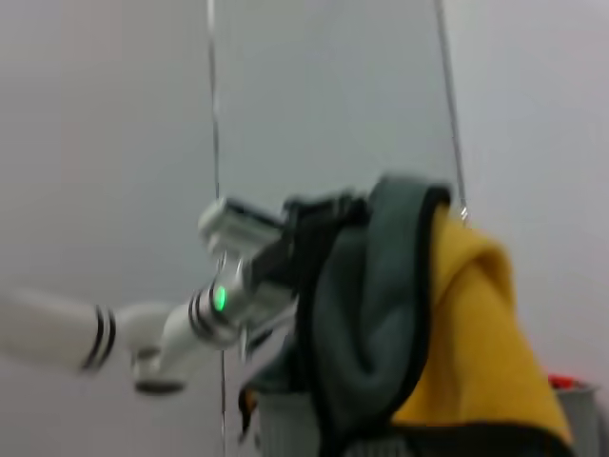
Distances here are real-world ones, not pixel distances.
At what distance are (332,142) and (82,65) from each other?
380 millimetres

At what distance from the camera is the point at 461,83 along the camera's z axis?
91.5cm

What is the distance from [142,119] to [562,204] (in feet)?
1.912

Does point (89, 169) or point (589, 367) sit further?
point (89, 169)

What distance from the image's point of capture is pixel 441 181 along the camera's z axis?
36.14 inches

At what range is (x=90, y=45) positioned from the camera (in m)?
0.844

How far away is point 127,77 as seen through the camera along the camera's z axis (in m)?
0.847

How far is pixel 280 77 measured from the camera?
2.940 feet

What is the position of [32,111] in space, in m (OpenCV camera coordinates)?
(-0.386, -0.165, 0.809)

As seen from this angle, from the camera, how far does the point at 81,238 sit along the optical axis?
2.601 feet

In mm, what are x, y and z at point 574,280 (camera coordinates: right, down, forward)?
(319, 60, 705)

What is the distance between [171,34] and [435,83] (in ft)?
1.384

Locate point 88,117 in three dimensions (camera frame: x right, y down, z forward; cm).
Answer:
(-31.5, -16.0, 82.5)

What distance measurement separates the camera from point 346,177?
889mm

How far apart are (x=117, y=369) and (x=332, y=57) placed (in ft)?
1.851

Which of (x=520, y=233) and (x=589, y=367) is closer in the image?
(x=589, y=367)

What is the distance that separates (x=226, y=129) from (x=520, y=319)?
0.501 m

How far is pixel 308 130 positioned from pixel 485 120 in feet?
0.866

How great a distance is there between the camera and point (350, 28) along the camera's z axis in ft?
3.066

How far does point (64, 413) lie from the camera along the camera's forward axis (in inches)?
29.57

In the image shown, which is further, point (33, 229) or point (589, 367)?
point (33, 229)
